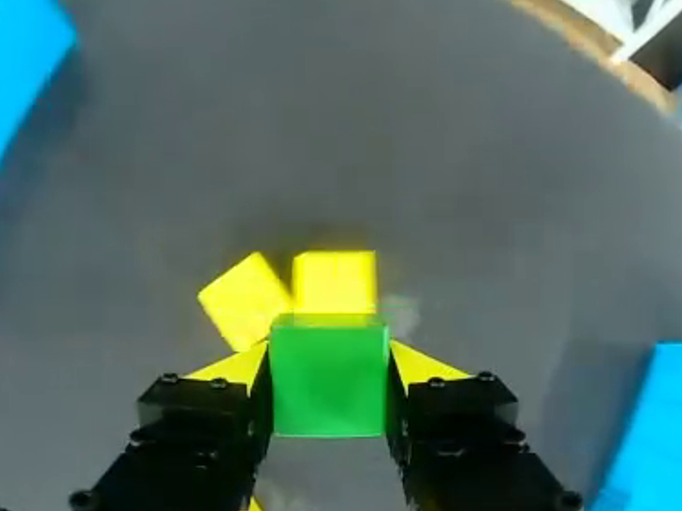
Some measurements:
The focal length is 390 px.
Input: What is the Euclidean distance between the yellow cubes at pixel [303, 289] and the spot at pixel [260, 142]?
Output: approx. 7.9 centimeters
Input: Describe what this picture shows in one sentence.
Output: A black gripper holds a green cube next to yellow blocks on a dark grey surface, with bright blue objects at the left and right edges.
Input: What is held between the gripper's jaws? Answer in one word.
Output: Cube
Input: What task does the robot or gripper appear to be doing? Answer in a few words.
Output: Picking or placing blocks
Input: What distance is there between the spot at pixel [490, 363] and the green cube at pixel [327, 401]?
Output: approx. 10.5 centimeters
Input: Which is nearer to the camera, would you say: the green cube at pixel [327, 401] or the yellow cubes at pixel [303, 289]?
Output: the green cube
